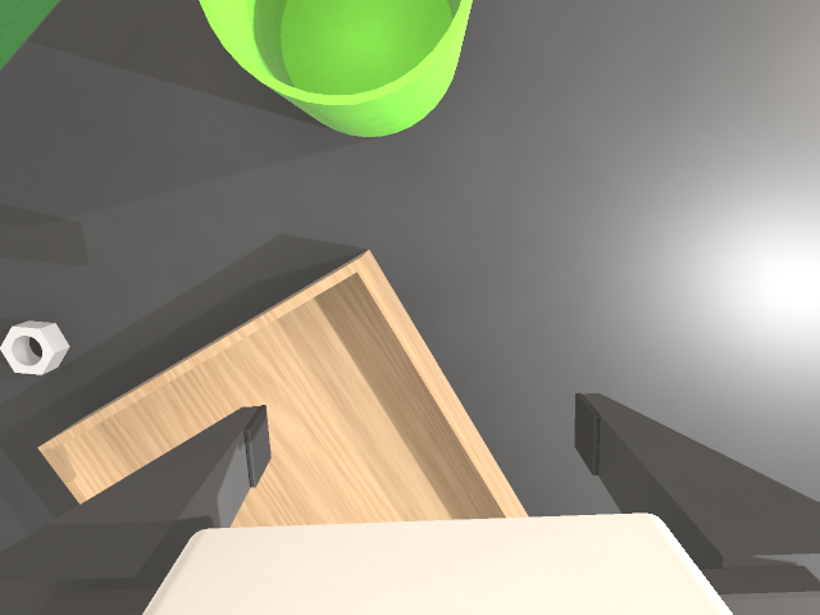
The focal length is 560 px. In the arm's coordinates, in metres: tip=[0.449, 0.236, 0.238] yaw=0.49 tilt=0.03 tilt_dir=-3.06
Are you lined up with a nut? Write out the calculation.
Nut: pixel (23, 351)
Spot straight below the gripper: (423, 306)
Offset right in the image ≈ -0.219 m
Offset up in the image ≈ -0.016 m
Image right, in the arm's axes = (cos(yaw), sin(yaw)) = (cos(0.49), sin(0.49)) = (0.882, 0.471)
Image up, in the arm's axes = (-sin(yaw), cos(yaw)) = (-0.471, 0.882)
Move = offset right * image right + offset up * image up = -0.219 * (0.882, 0.471) + (-0.016) * (-0.471, 0.882) = (-0.186, -0.117) m
New position = tip + move = (0.449, 0.236) + (-0.186, -0.117) = (0.263, 0.119) m
Distance to move = sqrt((-0.186)^2 + (-0.117)^2) = 0.220 m
Lined up (within 0.02 m)? 0.220 >= 0.02, so no
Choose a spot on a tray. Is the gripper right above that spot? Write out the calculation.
Tray: pixel (319, 411)
Spot straight below the gripper: (423, 306)
Offset right in the image ≈ -0.060 m
Offset up in the image ≈ -0.057 m
Image right, in the arm's axes = (cos(yaw), sin(yaw)) = (cos(0.49), sin(0.49)) = (0.882, 0.471)
Image up, in the arm's axes = (-sin(yaw), cos(yaw)) = (-0.471, 0.882)
Move = offset right * image right + offset up * image up = -0.060 * (0.882, 0.471) + (-0.057) * (-0.471, 0.882) = (-0.026, -0.079) m
New position = tip + move = (0.449, 0.236) + (-0.026, -0.079) = (0.423, 0.157) m
Distance to move = sqrt((-0.026)^2 + (-0.079)^2) = 0.083 m
Lined up (within 0.02 m)? 0.083 >= 0.02, so no
